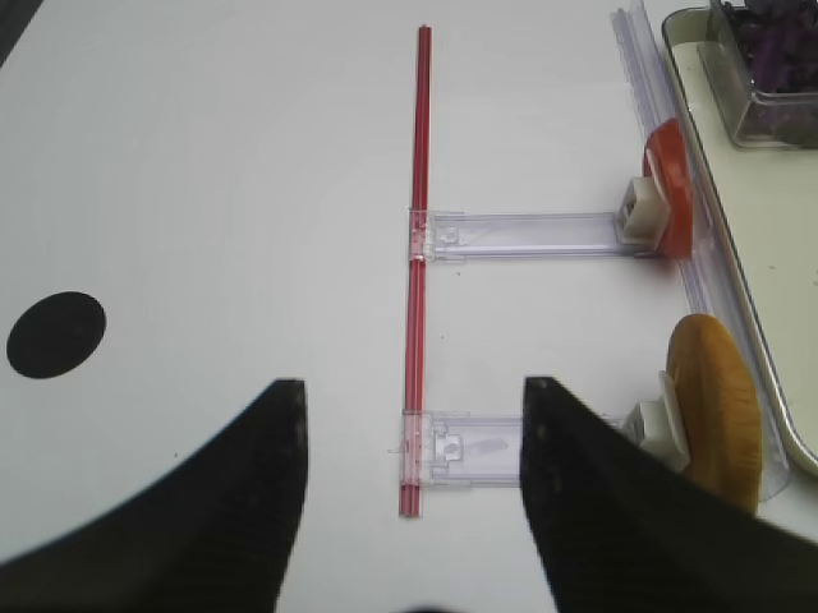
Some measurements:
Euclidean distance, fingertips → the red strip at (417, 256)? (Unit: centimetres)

It measures 28.4 cm.

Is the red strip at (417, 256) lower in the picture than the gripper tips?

No.

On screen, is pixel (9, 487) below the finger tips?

Yes.

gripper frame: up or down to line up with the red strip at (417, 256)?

Move down.

